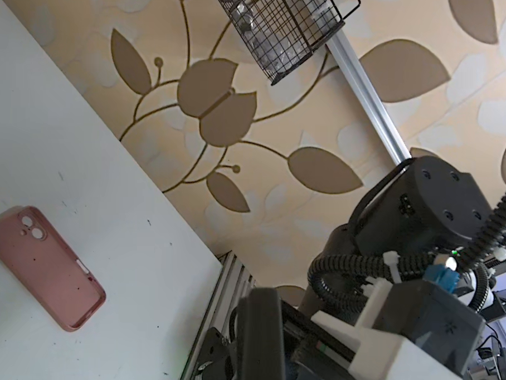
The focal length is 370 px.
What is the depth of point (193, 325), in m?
0.63
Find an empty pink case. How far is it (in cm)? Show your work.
Location: (45, 268)
Edges: (22, 285), (67, 243)
Size in pixels = √((67 − 22)² + (285 − 243)²) = 62 px
Physical size ≈ 7.4 cm
Distance from the camera = focal length × physical size ÷ size in pixels = 370 × 7.4 ÷ 62 = 44.2 cm
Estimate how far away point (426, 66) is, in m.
0.62
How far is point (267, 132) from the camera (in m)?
0.72
